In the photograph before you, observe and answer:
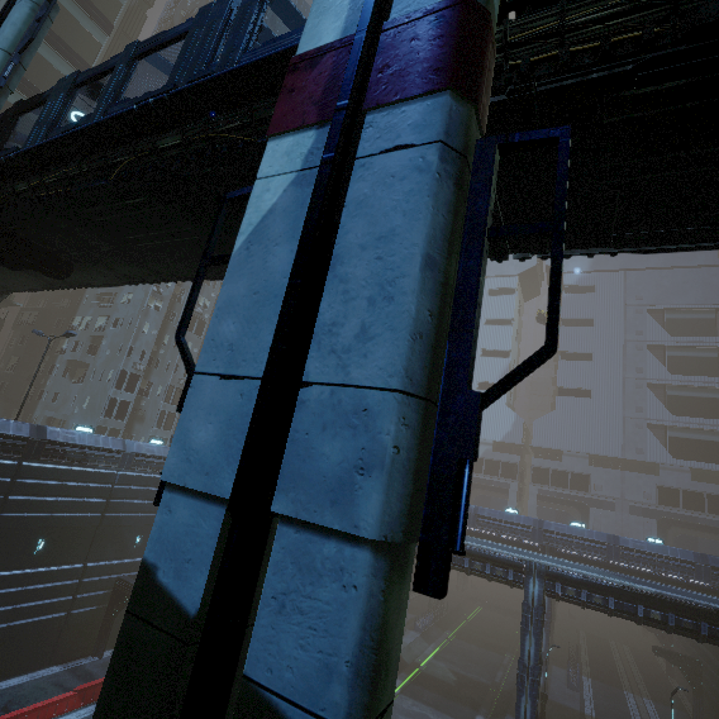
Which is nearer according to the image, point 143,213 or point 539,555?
point 143,213

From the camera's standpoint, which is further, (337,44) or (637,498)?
(637,498)

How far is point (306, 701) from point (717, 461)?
70731mm

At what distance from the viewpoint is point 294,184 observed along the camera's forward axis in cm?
373

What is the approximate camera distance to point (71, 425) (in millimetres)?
42831

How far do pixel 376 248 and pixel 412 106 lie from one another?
137 centimetres

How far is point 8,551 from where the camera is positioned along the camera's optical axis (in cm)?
2381

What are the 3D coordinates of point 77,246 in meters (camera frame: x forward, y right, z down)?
(13.06, -8.96, -3.62)

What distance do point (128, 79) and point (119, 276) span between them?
6984 millimetres

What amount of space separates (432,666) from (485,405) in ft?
154

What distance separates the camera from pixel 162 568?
119 inches

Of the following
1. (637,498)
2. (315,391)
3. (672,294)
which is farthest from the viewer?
(672,294)

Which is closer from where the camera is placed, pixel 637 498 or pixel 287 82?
pixel 287 82

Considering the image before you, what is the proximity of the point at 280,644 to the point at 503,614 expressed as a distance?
238ft

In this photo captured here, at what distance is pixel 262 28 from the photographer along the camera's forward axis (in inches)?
379

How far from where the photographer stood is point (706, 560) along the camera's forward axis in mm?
31749

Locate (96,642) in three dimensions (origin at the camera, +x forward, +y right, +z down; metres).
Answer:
(28.07, -17.75, 19.16)

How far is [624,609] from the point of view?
861 inches

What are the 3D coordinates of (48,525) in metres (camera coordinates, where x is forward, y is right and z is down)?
(25.34, -18.99, 10.18)

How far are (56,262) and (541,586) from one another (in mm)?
28659

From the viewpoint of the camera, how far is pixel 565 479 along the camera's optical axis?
197ft

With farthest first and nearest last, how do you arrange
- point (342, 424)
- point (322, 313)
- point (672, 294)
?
point (672, 294) → point (322, 313) → point (342, 424)

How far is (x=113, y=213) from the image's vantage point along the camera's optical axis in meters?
10.6
